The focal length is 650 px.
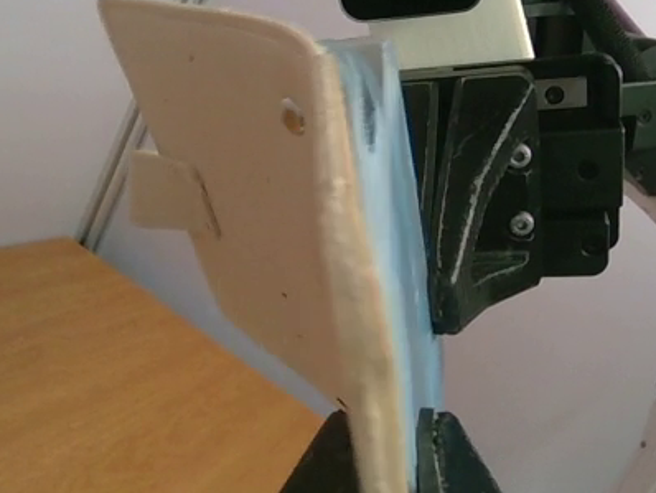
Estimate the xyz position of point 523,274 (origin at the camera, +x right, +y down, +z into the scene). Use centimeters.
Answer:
(5.8, 0.8, 18.7)

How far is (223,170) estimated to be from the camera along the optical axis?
0.373 ft

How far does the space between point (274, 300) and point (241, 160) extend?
28mm

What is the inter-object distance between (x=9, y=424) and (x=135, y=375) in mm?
162

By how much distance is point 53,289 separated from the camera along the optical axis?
0.85 meters

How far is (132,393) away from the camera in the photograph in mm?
741

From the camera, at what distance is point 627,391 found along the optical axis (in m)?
0.76

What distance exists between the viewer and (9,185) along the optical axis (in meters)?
0.84

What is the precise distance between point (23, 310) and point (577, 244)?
28.79 inches

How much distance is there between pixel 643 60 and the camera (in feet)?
0.86

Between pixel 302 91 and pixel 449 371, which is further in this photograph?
pixel 449 371

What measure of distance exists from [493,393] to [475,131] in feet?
2.34

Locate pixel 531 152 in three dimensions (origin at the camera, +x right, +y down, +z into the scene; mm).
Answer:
(59, -27, 182)

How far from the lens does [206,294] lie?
956 millimetres

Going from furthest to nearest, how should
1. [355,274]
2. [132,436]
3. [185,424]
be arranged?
[185,424] → [132,436] → [355,274]

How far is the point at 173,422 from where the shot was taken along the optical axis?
28.61 inches

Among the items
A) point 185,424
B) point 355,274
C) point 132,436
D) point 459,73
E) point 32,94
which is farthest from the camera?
point 32,94

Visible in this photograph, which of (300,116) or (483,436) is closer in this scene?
(300,116)

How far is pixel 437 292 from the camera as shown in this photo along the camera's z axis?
0.14m

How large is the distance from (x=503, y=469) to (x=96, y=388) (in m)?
0.51

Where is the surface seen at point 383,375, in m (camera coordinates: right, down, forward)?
(0.007, 0.015, 0.077)

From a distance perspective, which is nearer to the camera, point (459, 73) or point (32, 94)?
point (459, 73)
